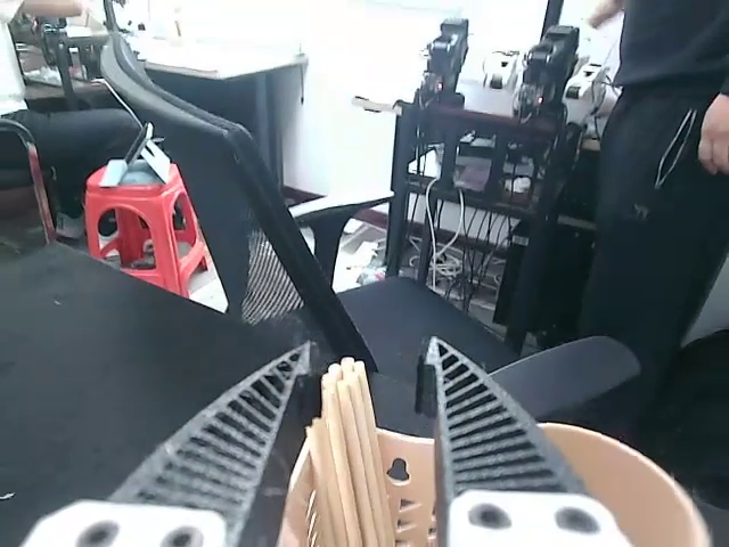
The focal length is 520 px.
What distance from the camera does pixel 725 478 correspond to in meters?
0.956

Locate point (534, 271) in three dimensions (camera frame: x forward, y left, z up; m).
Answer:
(1.212, -0.414, -0.014)

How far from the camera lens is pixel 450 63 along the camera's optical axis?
3.814ft

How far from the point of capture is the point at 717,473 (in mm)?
972

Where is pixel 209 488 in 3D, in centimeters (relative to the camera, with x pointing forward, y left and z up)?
(8.4, 2.4, -3.6)

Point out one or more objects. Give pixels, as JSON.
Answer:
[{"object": "black chair", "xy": [228, 195]}, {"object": "red stool", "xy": [144, 222]}, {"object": "paper cup", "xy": [620, 484]}]

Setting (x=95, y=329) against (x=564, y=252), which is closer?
(x=95, y=329)

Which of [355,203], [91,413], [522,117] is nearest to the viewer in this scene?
[91,413]

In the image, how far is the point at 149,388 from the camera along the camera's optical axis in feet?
1.428

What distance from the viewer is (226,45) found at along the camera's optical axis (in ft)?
6.876

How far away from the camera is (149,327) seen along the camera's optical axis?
49.6 centimetres

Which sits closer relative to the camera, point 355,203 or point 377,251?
point 355,203

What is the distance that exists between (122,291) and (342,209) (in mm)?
397

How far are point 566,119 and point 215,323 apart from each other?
90.6 cm

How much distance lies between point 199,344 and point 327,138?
5.932 ft

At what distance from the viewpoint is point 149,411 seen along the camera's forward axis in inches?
16.34

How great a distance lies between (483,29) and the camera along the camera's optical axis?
5.269ft

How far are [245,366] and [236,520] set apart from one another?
393 millimetres
